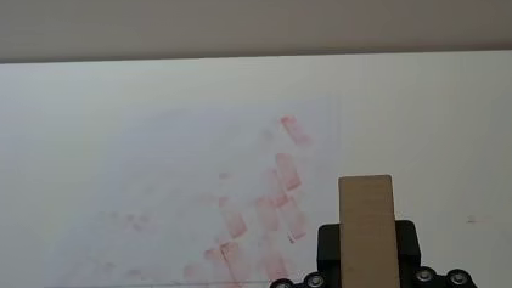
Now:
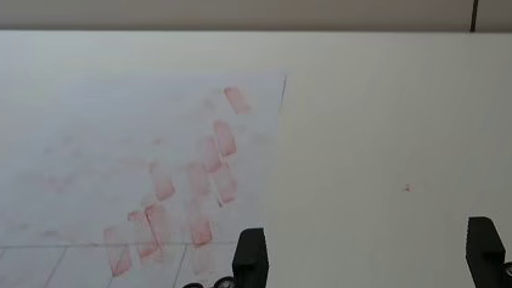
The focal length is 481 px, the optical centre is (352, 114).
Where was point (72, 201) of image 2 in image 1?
[150, 239]
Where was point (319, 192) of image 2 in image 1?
hidden
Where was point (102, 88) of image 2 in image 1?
[163, 120]
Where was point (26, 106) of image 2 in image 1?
[94, 141]
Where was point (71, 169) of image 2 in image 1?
[145, 206]
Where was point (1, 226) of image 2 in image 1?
[89, 266]
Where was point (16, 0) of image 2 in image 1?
[73, 34]
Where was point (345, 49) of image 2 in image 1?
[396, 72]
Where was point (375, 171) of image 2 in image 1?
[438, 203]
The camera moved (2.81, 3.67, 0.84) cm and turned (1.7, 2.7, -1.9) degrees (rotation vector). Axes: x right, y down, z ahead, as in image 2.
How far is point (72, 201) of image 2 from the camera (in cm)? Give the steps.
Same point in image 1: (150, 239)
Lens distortion: small
Corrected for the turn = (150, 239) rotated by (-1.7, -2.7, 1.9) degrees = (117, 250)
Disparity in y = 250 − 201 = 49 px
Pixels from centre = 250 − 114 = 136 px
Depth = (focal length × move down − pixels from centre × move ahead) / disparity = (481 × 3.67 − 136 × 0.84) / 49 = (1765.27 − 114.24) / 49 = 1651.03 / 49 = 33.7 cm
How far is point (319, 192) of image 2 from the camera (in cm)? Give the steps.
Same point in image 1: hidden, so can't triangulate
Depth by eye ≈ 33.7 cm
